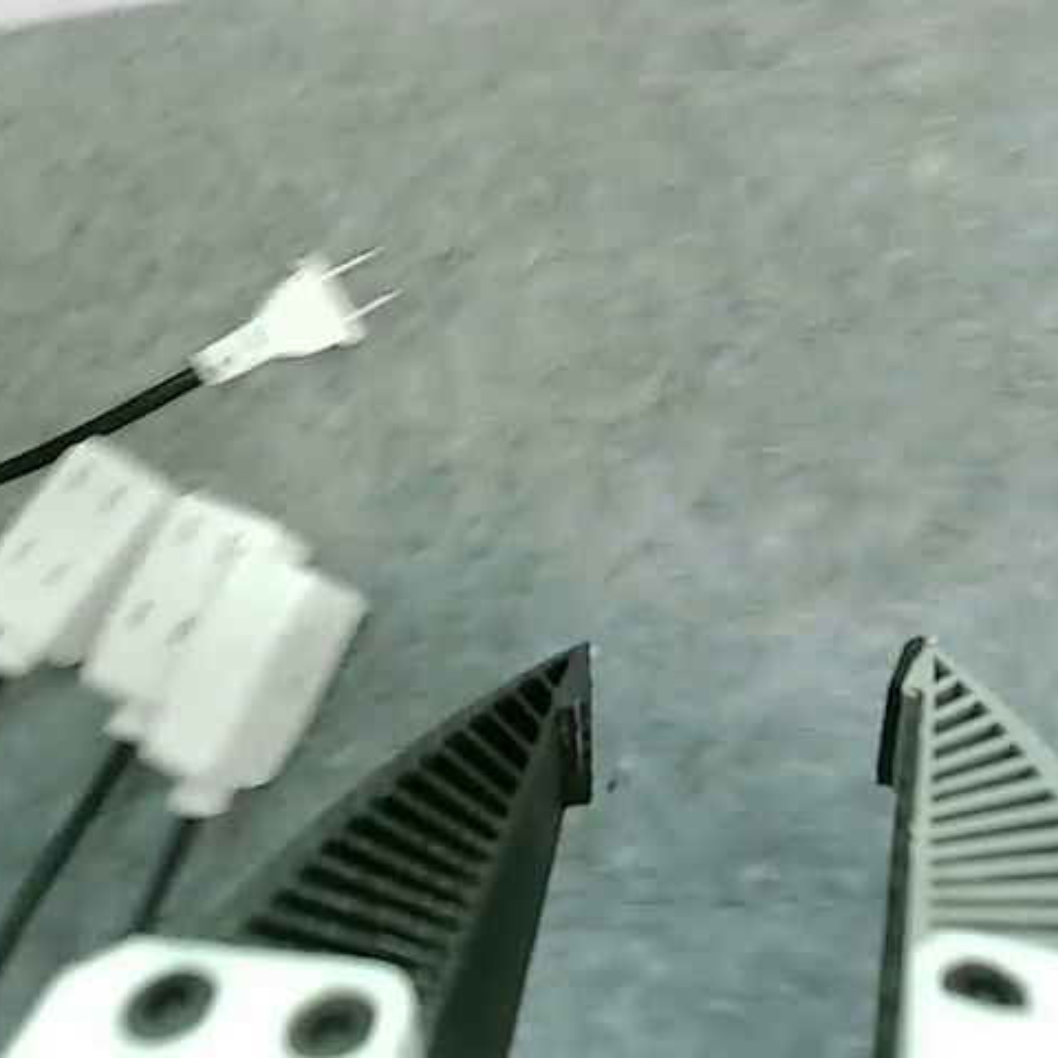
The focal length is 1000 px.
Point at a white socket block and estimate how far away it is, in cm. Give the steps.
Position in the image: (206, 534)
Edges: (96, 688), (255, 514)
Span in pixels = sqrt((255 - 96)^2 + (688 - 514)^2) = 236 px
True span ≈ 5.1 cm
Distance = focal length * true span / span in pixels = 1000 * 5.1 / 236 = 21.6 cm
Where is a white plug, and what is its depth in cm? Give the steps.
Position in the image: (38, 596)
Edges: (6, 530), (113, 595)
Span in pixels = sqrt((113 - 6)^2 + (595 - 530)^2) = 125 px
True span ≈ 3.1 cm
Distance = focal length * true span / span in pixels = 1000 * 3.1 / 125 = 24.8 cm
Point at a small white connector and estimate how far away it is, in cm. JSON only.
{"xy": [309, 318], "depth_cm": 25.9}
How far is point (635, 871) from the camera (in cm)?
21.1
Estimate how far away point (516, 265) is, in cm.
27.3
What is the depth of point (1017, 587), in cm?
22.5
